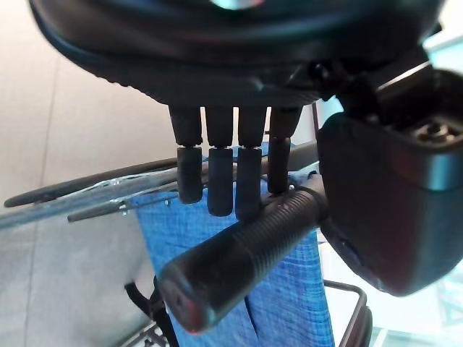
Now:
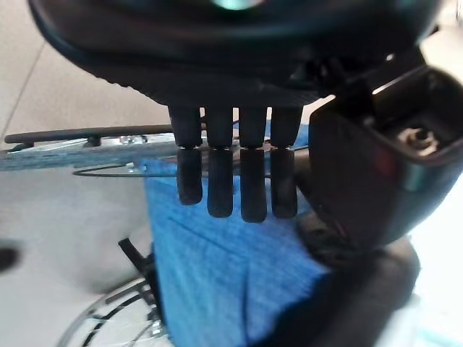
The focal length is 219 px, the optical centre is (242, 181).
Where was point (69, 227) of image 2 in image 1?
[102, 273]
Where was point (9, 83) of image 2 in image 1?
[14, 164]
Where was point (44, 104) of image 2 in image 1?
[49, 172]
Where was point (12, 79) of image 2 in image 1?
[15, 160]
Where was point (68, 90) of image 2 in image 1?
[65, 153]
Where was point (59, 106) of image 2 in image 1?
[63, 170]
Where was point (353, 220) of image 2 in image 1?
on the gripper
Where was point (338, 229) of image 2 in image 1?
on the gripper
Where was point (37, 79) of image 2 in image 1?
[36, 153]
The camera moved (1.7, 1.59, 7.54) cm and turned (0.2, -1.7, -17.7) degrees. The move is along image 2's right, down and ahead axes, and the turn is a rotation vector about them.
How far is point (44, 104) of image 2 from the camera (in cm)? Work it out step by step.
In image 1: (49, 172)
Lens distortion: small
Without the rotation = (49, 172) rotated by (-0.2, 1.7, 17.7) degrees = (72, 117)
Shift in x = 72 − 44 = 28 px
Pixels from centre = 72 − 242 = -170 px
Depth = (focal length × move right − pixels from centre × move ahead) ÷ shift = (219 × 1.7 − (-170) × 7.54) ÷ 28 = (372.3 − (-1281.8)) ÷ 28 = 1654.1 ÷ 28 = 59.1 cm
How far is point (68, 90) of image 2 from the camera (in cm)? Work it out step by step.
In image 1: (65, 153)
Lens distortion: small
Without the rotation = (65, 153) rotated by (-0.2, 1.7, 17.7) degrees = (92, 104)
Shift in x = 92 − 68 = 24 px
Pixels from centre = 92 − 242 = -150 px
Depth = (focal length × move right − pixels from centre × move ahead) ÷ shift = (219 × 1.7 − (-150) × 7.54) ÷ 24 = (372.3 − (-1131)) ÷ 24 = 1503.3 ÷ 24 = 62.6 cm
